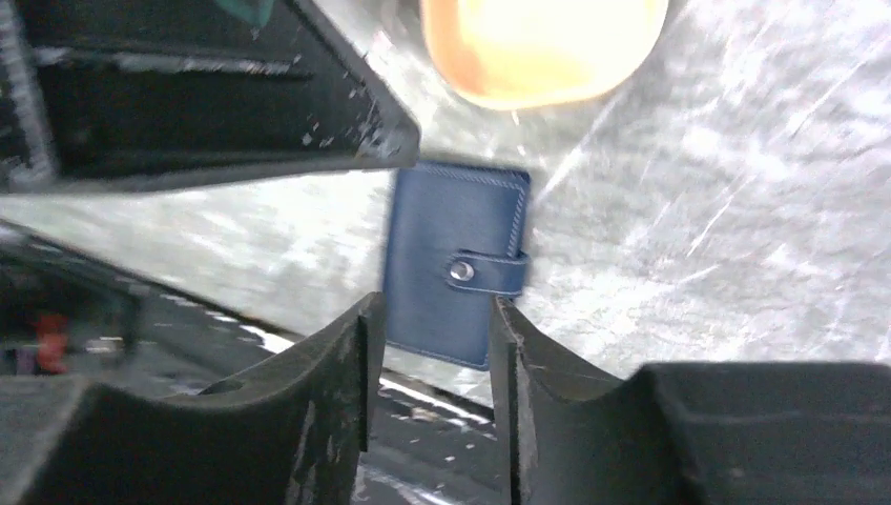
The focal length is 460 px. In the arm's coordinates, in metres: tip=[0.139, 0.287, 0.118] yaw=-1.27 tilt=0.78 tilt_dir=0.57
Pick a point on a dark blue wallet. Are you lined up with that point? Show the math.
Dark blue wallet: at (456, 258)
Spot straight below the gripper: (490, 262)
Error right in the picture ≈ -0.021 m
Error up in the picture ≈ 0.001 m
Picture right, in the arm's axes = (cos(yaw), sin(yaw)) = (cos(-1.27), sin(-1.27)) = (0.296, -0.955)
Picture up, in the arm's axes = (-sin(yaw), cos(yaw)) = (0.955, 0.296)
Move = error right × picture right + error up × picture up = -0.021 × (0.296, -0.955) + 0.001 × (0.955, 0.296) = (-0.005, 0.020) m
New position = tip + move = (0.139, 0.287) + (-0.005, 0.020) = (0.134, 0.307) m
Distance to move = √((-0.005)² + 0.020²) = 0.021 m
Lined up (within 0.02 m)? 0.021 ≥ 0.02, so no
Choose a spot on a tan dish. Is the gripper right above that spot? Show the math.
Tan dish: at (524, 53)
Spot straight below the gripper: (490, 262)
Error right in the picture ≈ 0.015 m
Error up in the picture ≈ 0.108 m
Picture right, in the arm's axes = (cos(yaw), sin(yaw)) = (cos(-1.27), sin(-1.27)) = (0.296, -0.955)
Picture up, in the arm's axes = (-sin(yaw), cos(yaw)) = (0.955, 0.296)
Move = error right × picture right + error up × picture up = 0.015 × (0.296, -0.955) + 0.108 × (0.955, 0.296) = (0.108, 0.018) m
New position = tip + move = (0.139, 0.287) + (0.108, 0.018) = (0.247, 0.305) m
Distance to move = √(0.108² + 0.018²) = 0.109 m
Lined up (within 0.02 m)? 0.109 ≥ 0.02, so no
